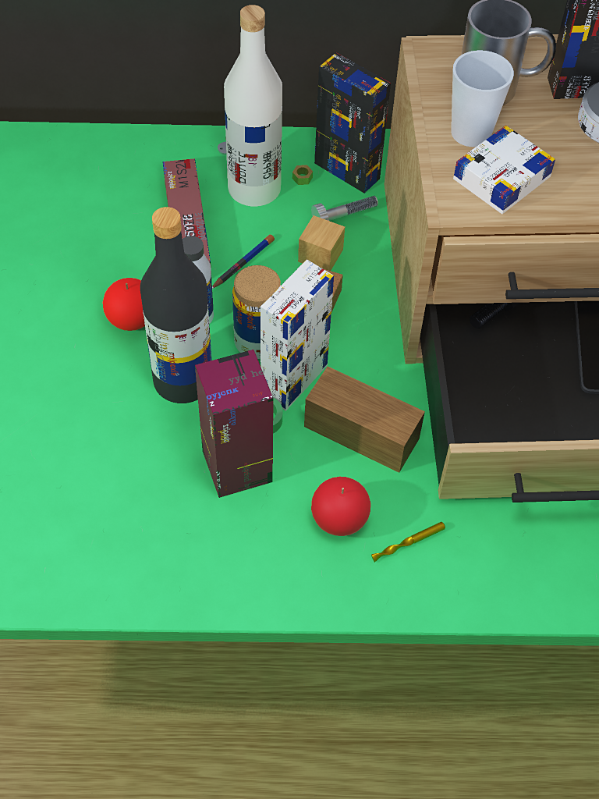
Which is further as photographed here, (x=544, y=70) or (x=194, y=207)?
(x=194, y=207)

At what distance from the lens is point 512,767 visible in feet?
6.63

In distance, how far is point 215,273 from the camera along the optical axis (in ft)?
5.22

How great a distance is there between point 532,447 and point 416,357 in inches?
9.86

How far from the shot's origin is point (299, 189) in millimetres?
1680

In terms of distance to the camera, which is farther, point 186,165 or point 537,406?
point 186,165

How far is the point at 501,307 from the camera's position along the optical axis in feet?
5.01

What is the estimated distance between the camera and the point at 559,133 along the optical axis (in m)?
1.39

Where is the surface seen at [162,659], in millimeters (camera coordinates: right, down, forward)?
(-247, 469, 2114)

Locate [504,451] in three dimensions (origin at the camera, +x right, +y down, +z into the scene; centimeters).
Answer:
(22.8, 5.8, 130.4)

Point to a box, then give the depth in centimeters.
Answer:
(235, 422), 127.5 centimeters

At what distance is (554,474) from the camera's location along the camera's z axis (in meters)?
1.35

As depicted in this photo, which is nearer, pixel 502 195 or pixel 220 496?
pixel 502 195

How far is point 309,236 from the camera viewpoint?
1570 millimetres

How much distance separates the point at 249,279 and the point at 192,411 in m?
0.18

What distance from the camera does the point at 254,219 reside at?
1646 millimetres

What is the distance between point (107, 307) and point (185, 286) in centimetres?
22.4

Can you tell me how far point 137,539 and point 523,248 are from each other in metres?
0.55
